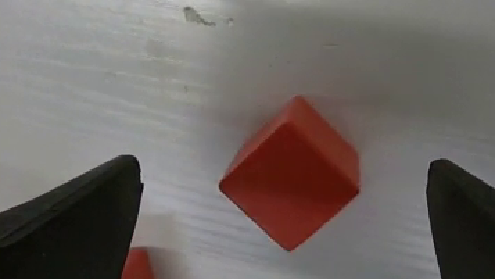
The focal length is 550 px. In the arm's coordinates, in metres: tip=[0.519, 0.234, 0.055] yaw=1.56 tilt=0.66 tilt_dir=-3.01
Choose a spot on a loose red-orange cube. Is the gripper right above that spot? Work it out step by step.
Loose red-orange cube: at (290, 171)
Going straight down, the gripper lands at: (282, 168)
Offset right in the image ≈ 0.003 m
Offset up in the image ≈ -0.001 m
Image right, in the arm's axes = (cos(yaw), sin(yaw)) = (cos(1.56), sin(1.56)) = (0.011, 1.000)
Image up, in the arm's axes = (-sin(yaw), cos(yaw)) = (-1.000, 0.011)
Move = offset right × image right + offset up × image up = 0.003 × (0.011, 1.000) + (-0.001) × (-1.000, 0.011) = (0.001, 0.003) m
Target = tip + move = (0.519, 0.234) + (0.001, 0.003) = (0.520, 0.237) m
Distance to move = √(0.001² + 0.003²) = 0.003 m
Lined up (within 0.02 m)? 0.003 < 0.02, so yes
